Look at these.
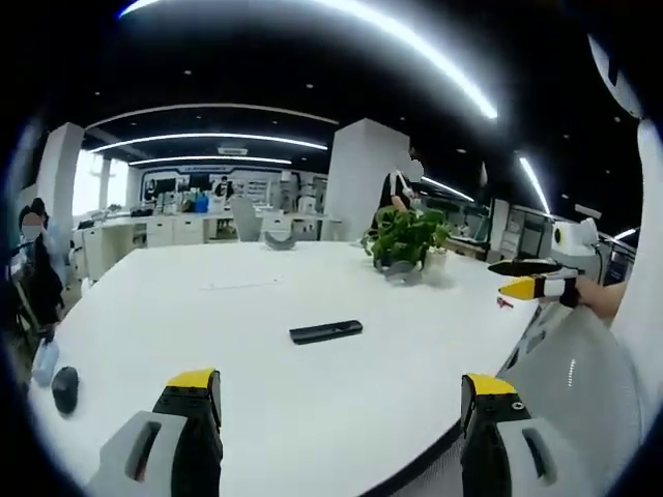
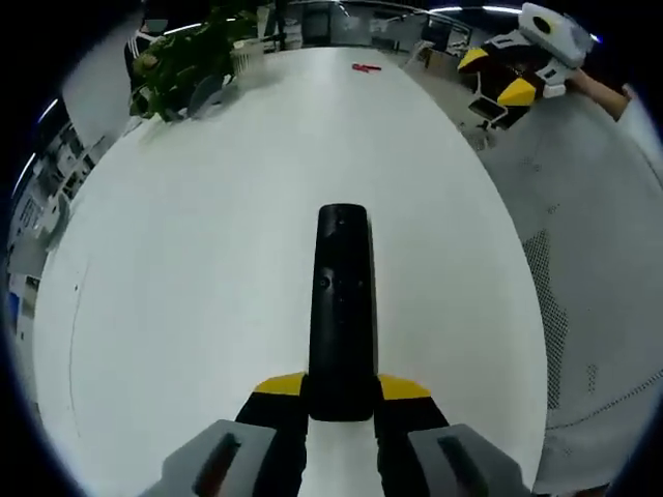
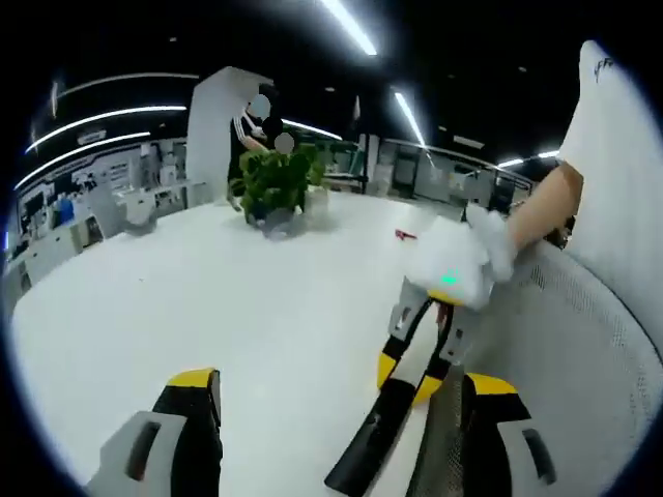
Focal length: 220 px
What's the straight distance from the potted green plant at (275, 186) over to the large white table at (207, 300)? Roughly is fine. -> 18 in
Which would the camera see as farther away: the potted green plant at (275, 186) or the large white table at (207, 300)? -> the potted green plant
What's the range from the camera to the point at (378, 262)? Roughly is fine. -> 25 in
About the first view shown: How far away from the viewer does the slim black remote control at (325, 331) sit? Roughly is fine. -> 17 in
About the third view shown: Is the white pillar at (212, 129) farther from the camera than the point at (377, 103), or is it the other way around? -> the point at (377, 103)
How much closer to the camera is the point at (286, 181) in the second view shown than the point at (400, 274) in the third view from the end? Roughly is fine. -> 22 in
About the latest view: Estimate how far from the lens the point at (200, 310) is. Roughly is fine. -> 14 in
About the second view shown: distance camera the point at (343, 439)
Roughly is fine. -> 4 in
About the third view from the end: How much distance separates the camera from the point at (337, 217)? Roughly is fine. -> 134 in
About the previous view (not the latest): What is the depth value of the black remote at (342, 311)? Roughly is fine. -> 5 in
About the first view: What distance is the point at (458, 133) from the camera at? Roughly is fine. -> 96 in
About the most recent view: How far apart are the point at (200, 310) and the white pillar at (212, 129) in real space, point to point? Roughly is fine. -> 118 in
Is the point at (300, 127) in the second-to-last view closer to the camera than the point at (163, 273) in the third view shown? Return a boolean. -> true
